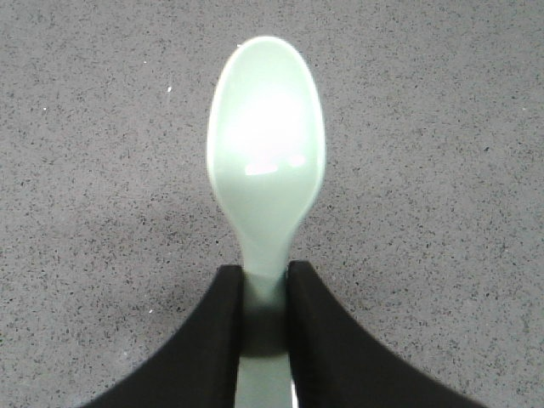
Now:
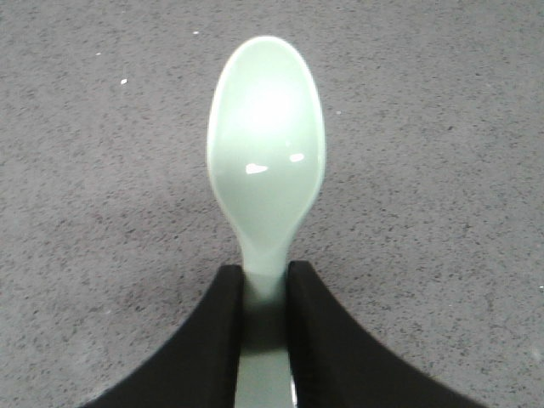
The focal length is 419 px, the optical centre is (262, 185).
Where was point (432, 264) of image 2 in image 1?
[469, 283]
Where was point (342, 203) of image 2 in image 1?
[379, 218]
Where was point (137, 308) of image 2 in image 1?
[175, 312]
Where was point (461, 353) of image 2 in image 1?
[498, 373]
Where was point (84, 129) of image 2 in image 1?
[129, 134]
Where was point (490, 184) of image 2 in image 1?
[526, 205]
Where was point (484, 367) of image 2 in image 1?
[520, 388]
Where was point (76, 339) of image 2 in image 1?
[115, 340]
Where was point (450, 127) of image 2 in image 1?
[487, 148]
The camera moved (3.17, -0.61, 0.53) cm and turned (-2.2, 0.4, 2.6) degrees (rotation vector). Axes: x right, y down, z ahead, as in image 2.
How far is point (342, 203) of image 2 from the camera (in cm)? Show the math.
Match in image 1: (379, 218)
Lens distortion: small
Corrected for the turn = (379, 218) rotated by (2.2, -0.4, -2.6) degrees = (377, 197)
Disparity in x = 377 − 342 = 35 px
Pixels from centre = 377 − 262 = 115 px
Depth = (focal length × move right − pixels from centre × move ahead) ÷ disparity = (419 × 3.17 − 115 × 0.53) ÷ 35 = (1328.23 − 60.95) ÷ 35 = 1267.28 ÷ 35 = 36.2 cm
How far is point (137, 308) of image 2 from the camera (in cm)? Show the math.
Match in image 1: (175, 312)
Lens distortion: small
Corrected for the turn = (175, 312) rotated by (2.2, -0.4, -2.6) degrees = (178, 299)
Disparity in x = 178 − 137 = 41 px
Pixels from centre = 178 − 262 = -84 px
Depth = (focal length × move right − pixels from centre × move ahead) ÷ disparity = (419 × 3.17 − (-84) × 0.53) ÷ 41 = (1328.23 − (-44.52)) ÷ 41 = 1372.75 ÷ 41 = 33.5 cm
